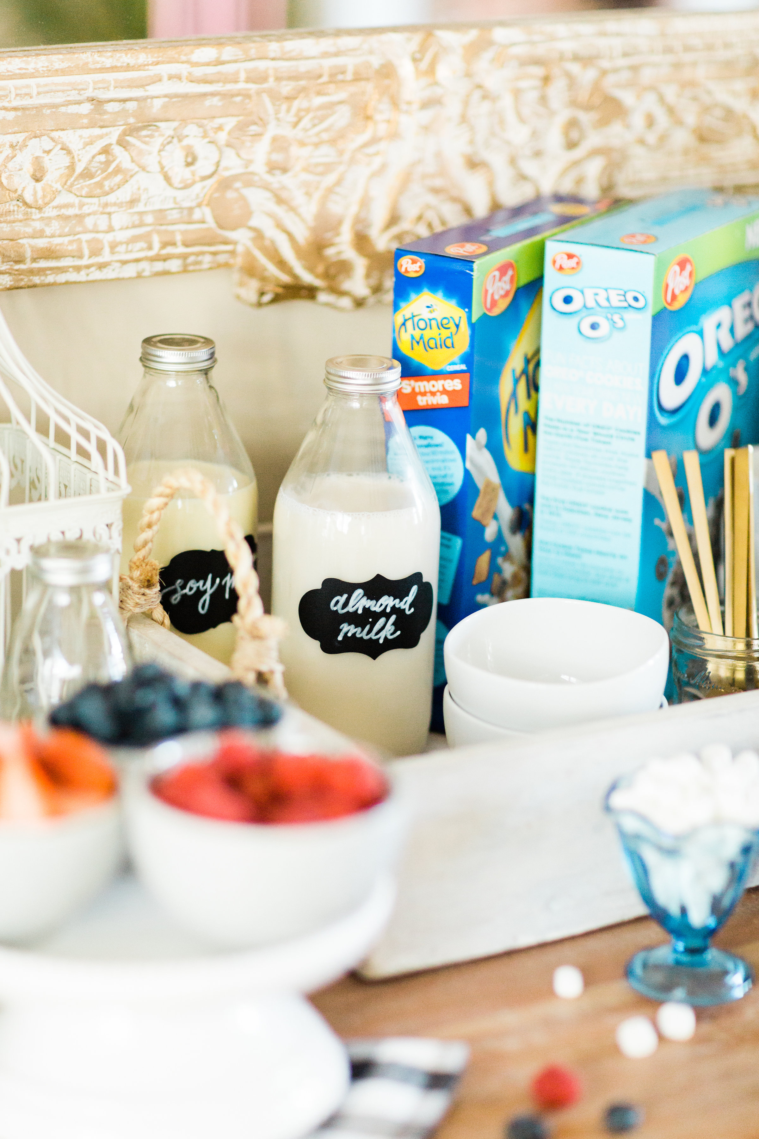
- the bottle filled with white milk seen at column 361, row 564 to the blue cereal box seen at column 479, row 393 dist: 135 mm
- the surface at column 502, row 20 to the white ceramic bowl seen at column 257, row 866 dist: 677 mm
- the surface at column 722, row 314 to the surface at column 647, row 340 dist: 98 mm
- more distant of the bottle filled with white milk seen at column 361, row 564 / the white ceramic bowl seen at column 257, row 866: The bottle filled with white milk
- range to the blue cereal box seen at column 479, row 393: 1127 mm
